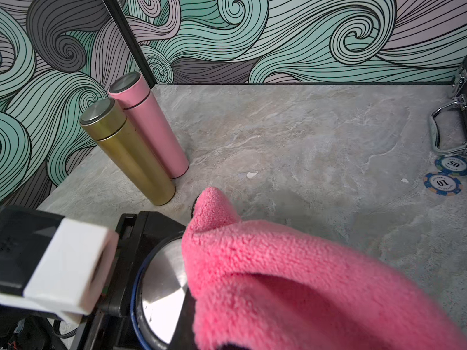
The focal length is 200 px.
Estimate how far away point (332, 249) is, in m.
0.06
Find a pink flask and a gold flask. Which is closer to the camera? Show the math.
Pink flask: pixel (128, 90), depth ≈ 32.0 cm
Gold flask: pixel (103, 120), depth ≈ 28.7 cm
Depths: 28.7 < 32.0
Closer to the camera: gold flask
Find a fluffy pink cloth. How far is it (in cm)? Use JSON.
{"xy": [282, 264], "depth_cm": 6.2}
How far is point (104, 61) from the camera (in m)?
0.72
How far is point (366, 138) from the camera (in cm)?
38.7
